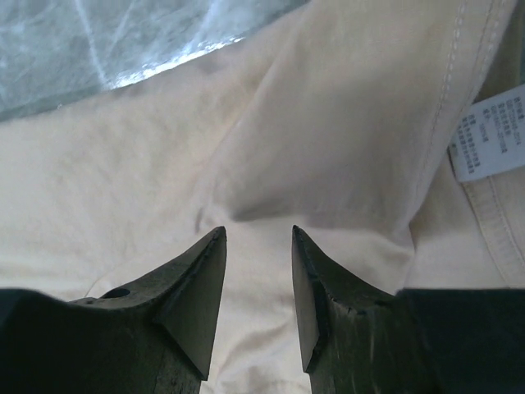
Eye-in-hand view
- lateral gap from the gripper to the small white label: Right 9.6 centimetres
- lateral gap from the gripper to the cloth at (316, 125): Right 2.4 centimetres
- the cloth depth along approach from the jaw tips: 2.6 centimetres
